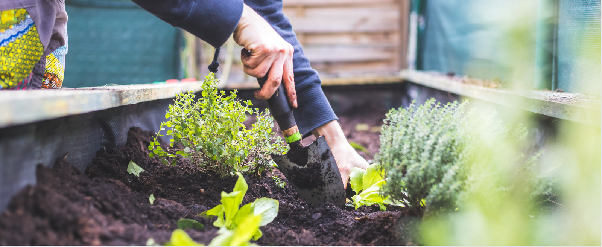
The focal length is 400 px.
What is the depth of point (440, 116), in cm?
57.2
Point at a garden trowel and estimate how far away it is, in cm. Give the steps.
Location: (304, 158)
Opposite edges: (262, 79), (341, 208)
Apparent size = √((341 - 262)² + (208 - 79)²) = 151 px
Real size ≈ 26.3 cm
Depth = focal length · real size / apparent size = 400 · 26.3 / 151 = 69.7 cm
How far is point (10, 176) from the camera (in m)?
0.44
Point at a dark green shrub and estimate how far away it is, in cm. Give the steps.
Location: (456, 159)
Opposite edges: (380, 144), (551, 180)
Apparent size = √((551 - 380)² + (180 - 144)²) = 175 px
Real size ≈ 23.3 cm
Depth = focal length · real size / apparent size = 400 · 23.3 / 175 = 53.3 cm
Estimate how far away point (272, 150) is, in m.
0.70
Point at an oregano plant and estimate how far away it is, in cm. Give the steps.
Location: (217, 133)
Opposite edges: (162, 122), (287, 147)
Apparent size = √((287 - 162)² + (147 - 122)²) = 127 px
Real size ≈ 22.0 cm
Depth = focal length · real size / apparent size = 400 · 22.0 / 127 = 69.3 cm
